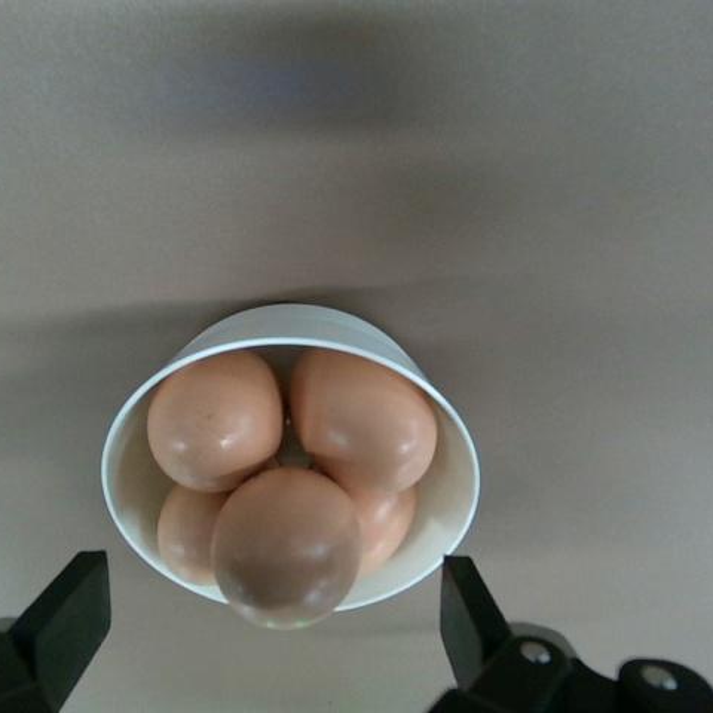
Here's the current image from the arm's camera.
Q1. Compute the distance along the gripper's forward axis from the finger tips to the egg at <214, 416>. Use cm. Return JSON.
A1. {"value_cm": 0.7}

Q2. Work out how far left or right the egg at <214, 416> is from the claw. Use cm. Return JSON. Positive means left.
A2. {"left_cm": 1.9}

